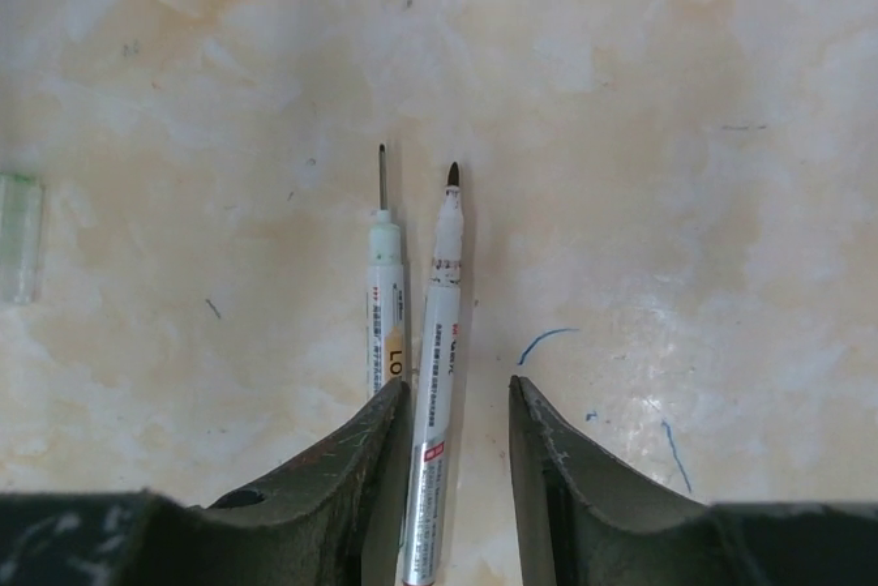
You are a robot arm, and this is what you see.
| forward gap from fingertips along the approach axis to the thin white pen barrel at pixel [441, 295] | 3.4cm |
| the thin white pen barrel at pixel [441, 295] offset from gripper (L/R) | Left 0.6cm |
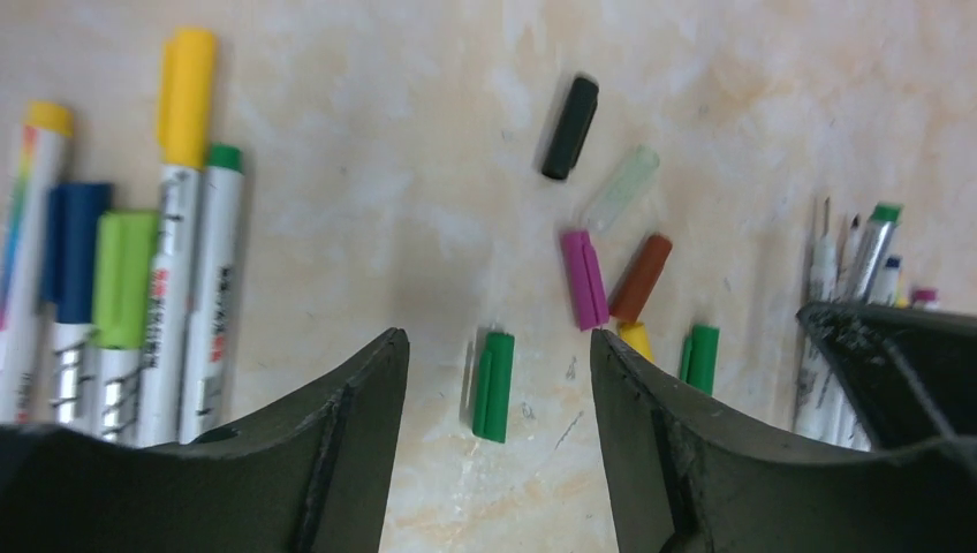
| forward gap from fingertips along the approach axis to the blue cap at pixel [80, 201] | 2.4cm |
| the blue cap at pixel [80, 201] offset from gripper (L/R) | Left 11.7cm |
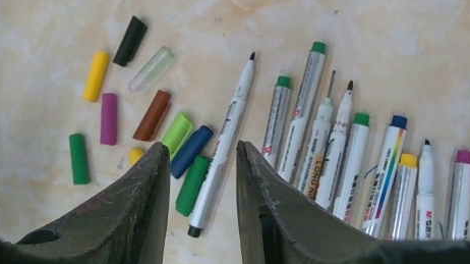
| forward gap from fingertips along the approach axis to the white pen at pixel [203, 204] | 5.5cm |
| the purple cap at pixel [464, 158] offset from gripper (L/R) | Right 14.7cm |
